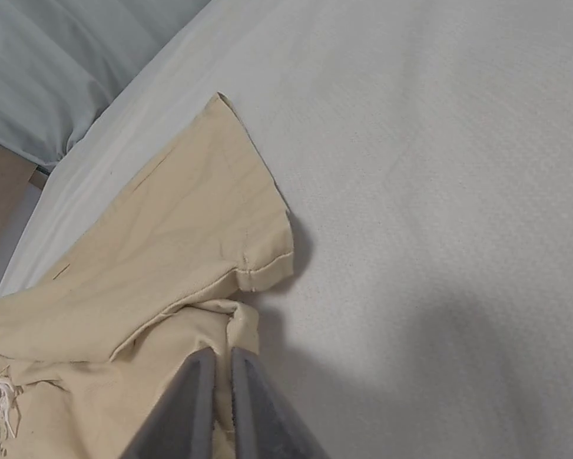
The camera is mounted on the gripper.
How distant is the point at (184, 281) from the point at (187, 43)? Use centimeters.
67 cm
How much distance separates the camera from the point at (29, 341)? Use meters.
0.17 m
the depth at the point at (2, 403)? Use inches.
9 in
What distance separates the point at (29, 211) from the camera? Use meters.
0.99 m
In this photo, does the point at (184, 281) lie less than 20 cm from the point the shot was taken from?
yep
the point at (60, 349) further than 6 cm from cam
yep
